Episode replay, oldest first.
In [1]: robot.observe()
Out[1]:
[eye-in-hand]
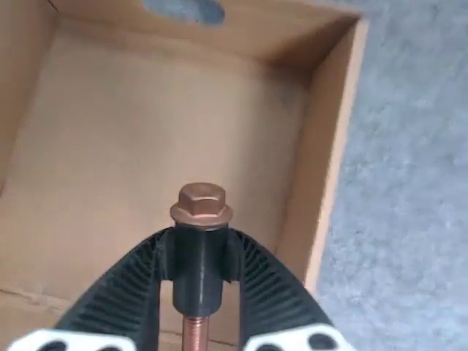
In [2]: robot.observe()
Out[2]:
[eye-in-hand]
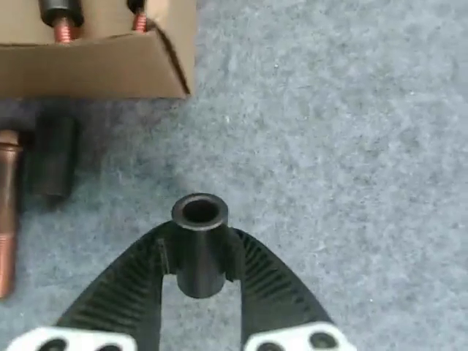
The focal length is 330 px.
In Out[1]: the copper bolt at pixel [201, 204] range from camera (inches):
4.3
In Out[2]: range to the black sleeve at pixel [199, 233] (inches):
4.1
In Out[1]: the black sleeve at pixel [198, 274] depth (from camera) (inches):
4.5
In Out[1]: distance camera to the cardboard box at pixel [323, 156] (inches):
6.7
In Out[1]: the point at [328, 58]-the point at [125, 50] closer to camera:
point at [328, 58]
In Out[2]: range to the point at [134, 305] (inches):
3.4
